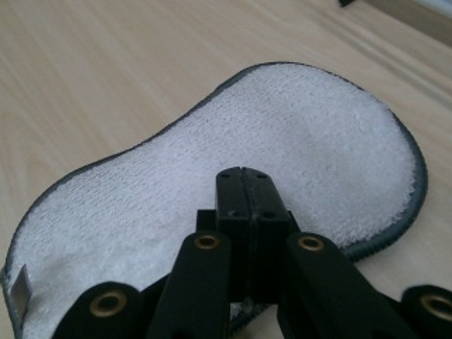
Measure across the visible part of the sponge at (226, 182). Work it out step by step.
Physical span ≈ 15.0 cm
Edge pixels: (15, 236), (409, 136)
Span in the image = √((409 - 15)² + (236 - 136)²) = 406 px
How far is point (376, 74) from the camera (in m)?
0.154
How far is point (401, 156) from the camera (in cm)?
10.7
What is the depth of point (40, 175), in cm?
15.5
